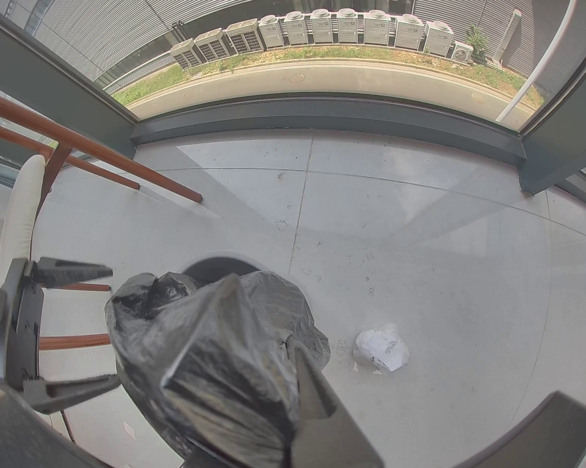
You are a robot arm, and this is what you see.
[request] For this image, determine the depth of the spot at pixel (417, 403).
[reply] 34.4 centimeters
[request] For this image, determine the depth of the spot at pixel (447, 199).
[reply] 42.8 centimeters
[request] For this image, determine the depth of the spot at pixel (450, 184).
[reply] 43.2 centimeters
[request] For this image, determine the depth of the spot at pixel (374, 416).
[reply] 35.9 centimeters
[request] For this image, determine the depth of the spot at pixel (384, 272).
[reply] 43.0 centimeters
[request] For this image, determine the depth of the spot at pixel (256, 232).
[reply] 50.9 centimeters
